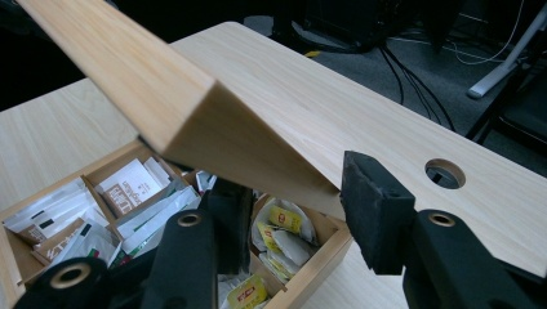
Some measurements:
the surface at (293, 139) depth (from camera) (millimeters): 403
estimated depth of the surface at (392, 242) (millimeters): 73
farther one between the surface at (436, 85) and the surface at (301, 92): surface at (436, 85)
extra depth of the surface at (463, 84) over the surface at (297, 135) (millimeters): 1120
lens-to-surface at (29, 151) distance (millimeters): 391
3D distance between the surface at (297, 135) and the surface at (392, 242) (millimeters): 339
